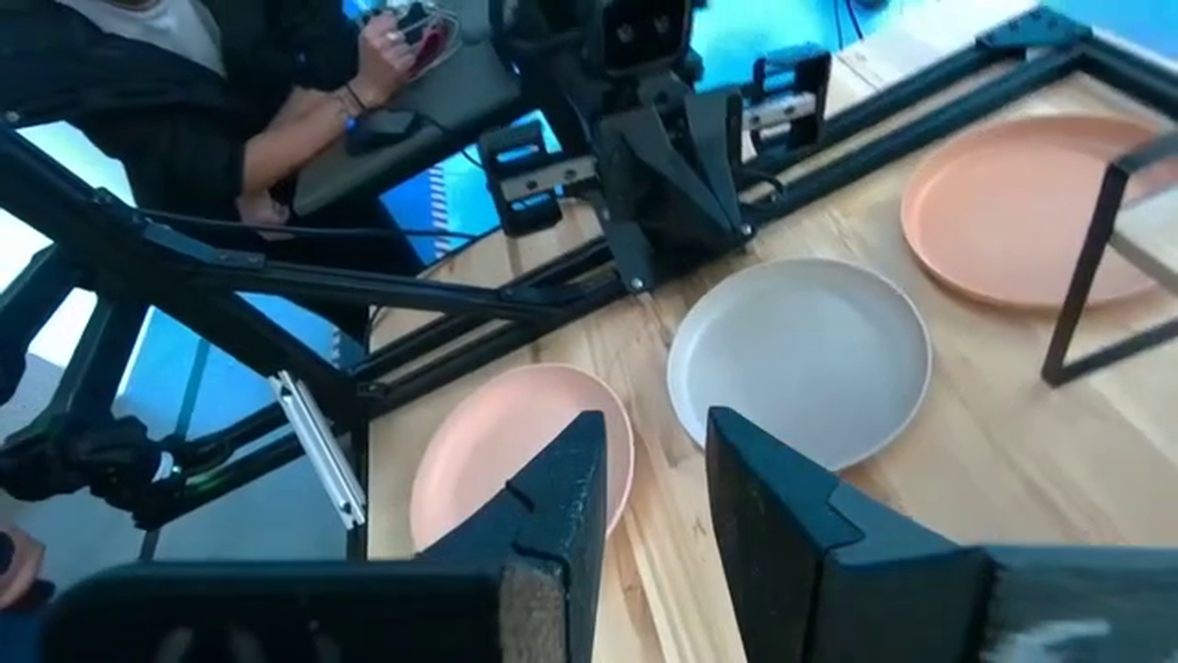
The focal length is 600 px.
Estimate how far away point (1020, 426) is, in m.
0.37
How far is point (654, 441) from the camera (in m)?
0.47
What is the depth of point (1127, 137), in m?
0.44
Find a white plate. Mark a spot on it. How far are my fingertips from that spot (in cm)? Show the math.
Where the fingertips would meet: at (658, 435), depth ≈ 10.9 cm
White plate: at (799, 348), depth ≈ 46.2 cm
Ahead = object depth - fingertip depth = 46.2 - 10.9 = 35.3 cm
Right of the fingertips ≈ 14.4 cm
Down from the fingertips ≈ -0.7 cm
Straight-line distance = √(ahead² + right² + down²) = √(35.3² + 14.4² + (-0.7)²) = 38.1 cm
